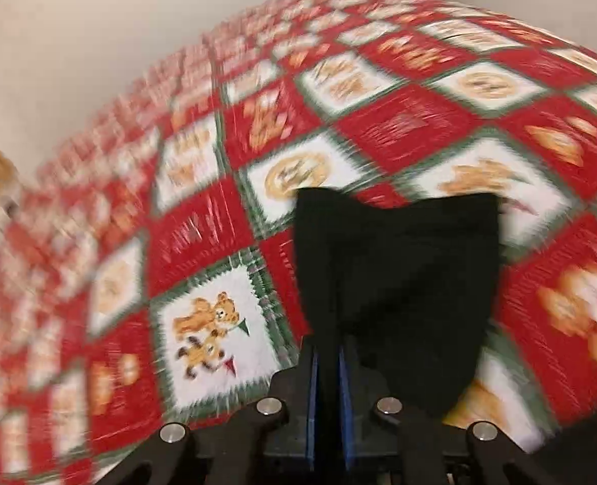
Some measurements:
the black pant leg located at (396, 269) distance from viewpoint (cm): 14.5
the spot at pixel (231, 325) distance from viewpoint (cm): 18.8
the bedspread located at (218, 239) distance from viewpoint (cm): 23.9
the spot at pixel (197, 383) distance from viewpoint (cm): 17.2
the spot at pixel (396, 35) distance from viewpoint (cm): 36.3
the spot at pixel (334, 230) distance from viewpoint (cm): 17.6
